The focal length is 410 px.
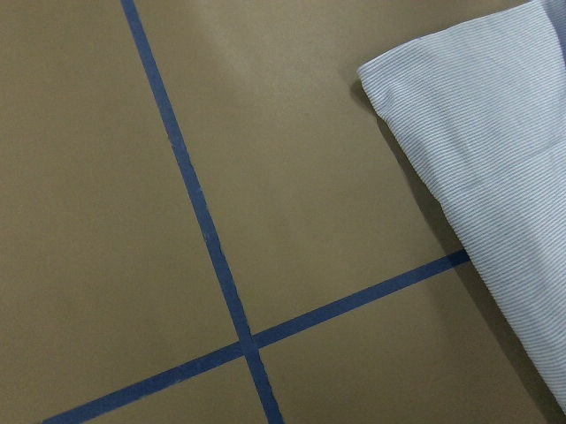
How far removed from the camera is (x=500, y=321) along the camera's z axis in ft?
1.013

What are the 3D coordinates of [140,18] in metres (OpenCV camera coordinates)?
(-0.117, -0.160, 0.335)

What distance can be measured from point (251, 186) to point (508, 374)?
0.233 metres

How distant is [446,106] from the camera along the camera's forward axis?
351 mm

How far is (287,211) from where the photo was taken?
0.307 meters

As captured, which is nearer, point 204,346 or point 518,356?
point 204,346

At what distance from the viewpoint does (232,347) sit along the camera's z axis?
0.274m

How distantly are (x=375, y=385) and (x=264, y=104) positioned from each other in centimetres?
22.5

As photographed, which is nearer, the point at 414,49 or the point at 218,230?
the point at 218,230

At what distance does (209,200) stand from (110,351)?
11.9 centimetres

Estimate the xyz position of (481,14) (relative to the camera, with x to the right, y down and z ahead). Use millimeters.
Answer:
(190, -193, 394)

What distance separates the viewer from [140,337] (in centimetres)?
26.7

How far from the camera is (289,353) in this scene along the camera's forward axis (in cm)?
27.9

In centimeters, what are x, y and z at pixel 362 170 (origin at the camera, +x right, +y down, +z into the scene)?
(6.2, -3.5, 32.6)

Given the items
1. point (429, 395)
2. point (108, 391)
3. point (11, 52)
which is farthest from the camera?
point (11, 52)

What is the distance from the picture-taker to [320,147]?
1.069 ft

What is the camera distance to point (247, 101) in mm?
328

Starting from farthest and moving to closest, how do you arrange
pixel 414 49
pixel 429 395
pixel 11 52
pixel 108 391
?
pixel 414 49, pixel 11 52, pixel 429 395, pixel 108 391

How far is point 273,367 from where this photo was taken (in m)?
0.275

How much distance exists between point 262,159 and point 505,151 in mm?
203

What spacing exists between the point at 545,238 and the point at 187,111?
29.3cm

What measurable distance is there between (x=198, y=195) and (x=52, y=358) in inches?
5.49

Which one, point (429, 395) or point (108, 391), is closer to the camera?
point (108, 391)
